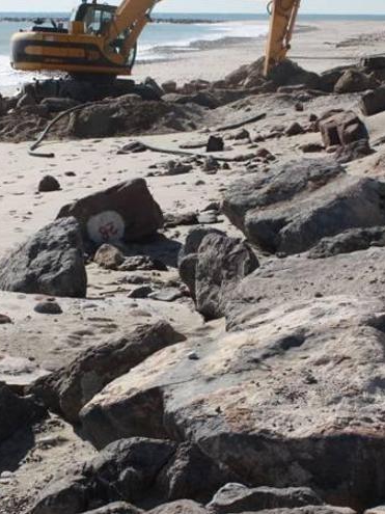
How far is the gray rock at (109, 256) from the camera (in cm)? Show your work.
Opposite edges: (97, 249), (121, 265)
Physical span ≈ 19.7 cm
Span in the image = sqrt((121 - 97)^2 + (265 - 249)^2) = 29 px
Focal length ≈ 1130 px
Distance from the camera = focal length * physical span / span in the image = 1130 * 19.7 / 29 = 767.6 cm
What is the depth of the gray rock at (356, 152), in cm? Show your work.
Opposite edges: (334, 157), (370, 145)
Physical span ≈ 37.5 cm
Span in the image = sqrt((370 - 334)^2 + (157 - 145)^2) = 38 px
Distance from the camera = focal length * physical span / span in the image = 1130 * 37.5 / 38 = 1115.1 cm
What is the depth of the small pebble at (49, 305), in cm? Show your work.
Opposite edges: (33, 307), (61, 307)
Physical span ≈ 14.8 cm
Span in the image = 61 - 33 = 28 px
Distance from the camera = focal length * physical span / span in the image = 1130 * 14.8 / 28 = 597.3 cm
